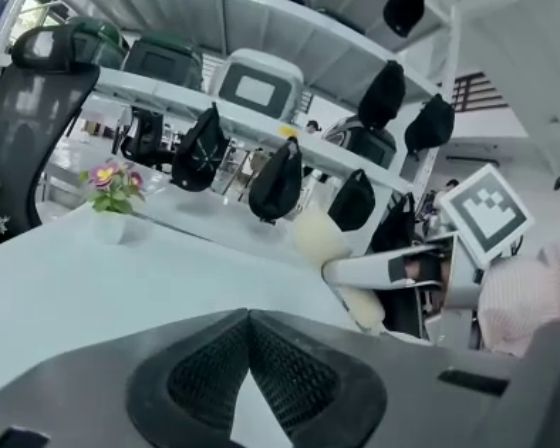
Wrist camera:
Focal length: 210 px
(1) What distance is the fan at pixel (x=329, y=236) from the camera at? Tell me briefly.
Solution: Maybe 8.8 inches.
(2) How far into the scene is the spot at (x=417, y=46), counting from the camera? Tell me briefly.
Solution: The depth is 35.7 inches.
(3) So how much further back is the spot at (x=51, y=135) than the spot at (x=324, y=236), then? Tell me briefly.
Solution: That's about 4.7 inches.
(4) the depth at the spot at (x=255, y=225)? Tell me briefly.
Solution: Maybe 36.6 inches.
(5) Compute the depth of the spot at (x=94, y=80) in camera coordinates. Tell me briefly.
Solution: 14.6 inches, roughly.
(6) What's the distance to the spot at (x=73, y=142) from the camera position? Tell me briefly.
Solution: The depth is 32.4 inches.
